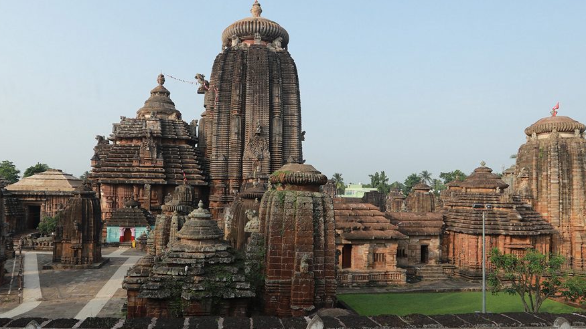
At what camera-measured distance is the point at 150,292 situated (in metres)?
8.69

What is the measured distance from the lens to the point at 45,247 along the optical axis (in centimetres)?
2698

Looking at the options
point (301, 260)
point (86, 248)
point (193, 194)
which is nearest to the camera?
point (301, 260)

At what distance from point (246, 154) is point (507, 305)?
80.5ft

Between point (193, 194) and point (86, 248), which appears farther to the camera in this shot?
point (193, 194)

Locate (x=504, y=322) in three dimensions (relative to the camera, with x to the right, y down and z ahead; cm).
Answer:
(213, 161, 431)

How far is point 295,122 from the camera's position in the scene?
39.7 metres

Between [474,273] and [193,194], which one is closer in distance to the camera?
[474,273]

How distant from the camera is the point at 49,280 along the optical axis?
18203 mm

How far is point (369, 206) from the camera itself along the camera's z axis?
78.1ft

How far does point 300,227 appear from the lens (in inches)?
372

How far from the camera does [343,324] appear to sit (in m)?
3.93

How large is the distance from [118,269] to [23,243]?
11696 millimetres

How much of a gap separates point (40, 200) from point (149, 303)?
39518mm

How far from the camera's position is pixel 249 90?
125 feet

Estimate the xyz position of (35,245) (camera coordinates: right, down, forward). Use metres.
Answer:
(-18.16, 5.72, 27.17)

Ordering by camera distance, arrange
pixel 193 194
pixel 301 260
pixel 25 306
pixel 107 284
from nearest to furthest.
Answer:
pixel 301 260
pixel 25 306
pixel 107 284
pixel 193 194

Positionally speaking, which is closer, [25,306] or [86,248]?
[25,306]

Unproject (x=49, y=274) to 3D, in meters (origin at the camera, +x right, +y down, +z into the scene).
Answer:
(-12.26, 5.53, 19.42)

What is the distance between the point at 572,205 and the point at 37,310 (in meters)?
31.0

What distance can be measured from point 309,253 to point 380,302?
8696 millimetres

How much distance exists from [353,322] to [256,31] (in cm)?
4124

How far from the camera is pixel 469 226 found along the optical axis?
24.9 m
